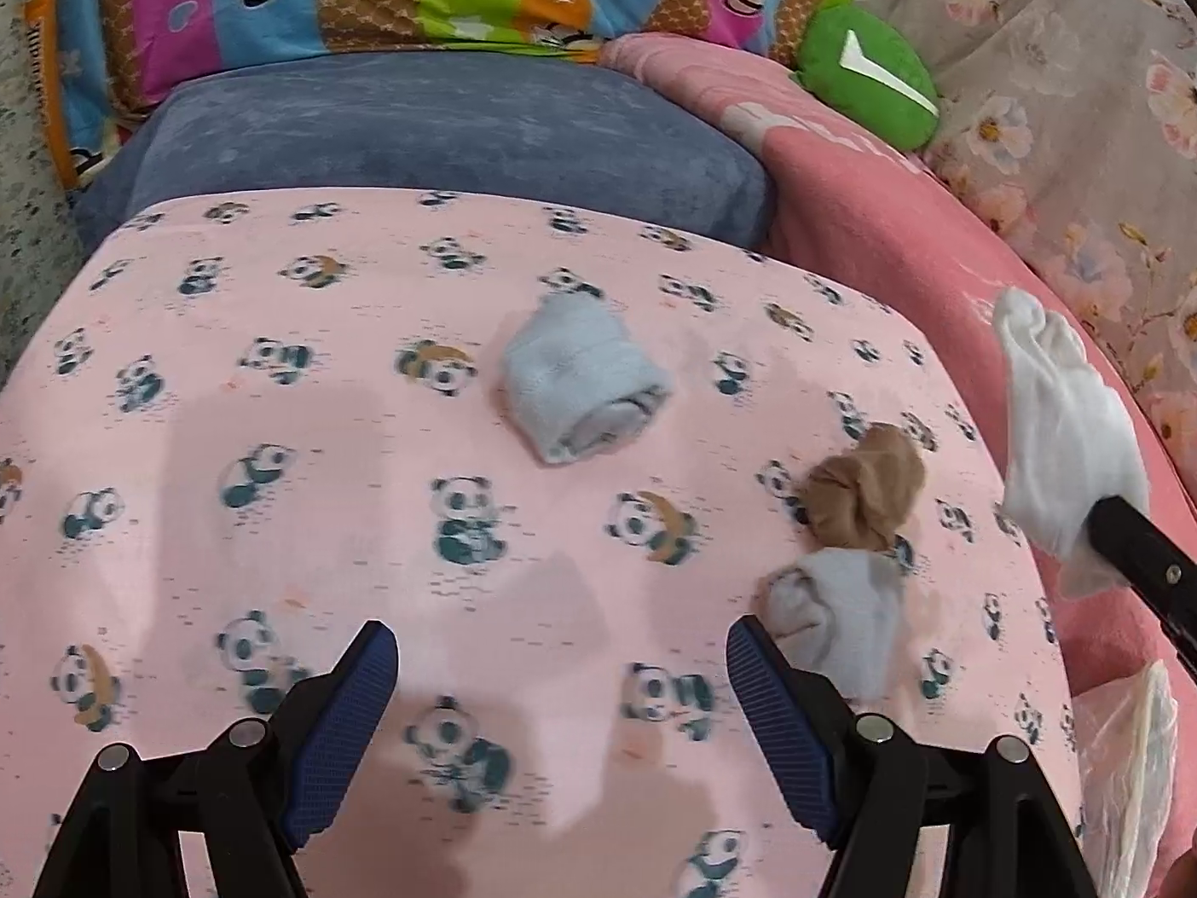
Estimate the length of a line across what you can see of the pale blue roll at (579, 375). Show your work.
Real size: about 5.8 cm
Edges: (516, 427), (631, 333)
Apparent size = sqrt((631 - 516)^2 + (427 - 333)^2) = 149 px
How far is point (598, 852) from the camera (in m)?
0.136
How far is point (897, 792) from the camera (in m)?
0.056
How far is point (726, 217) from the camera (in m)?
0.562
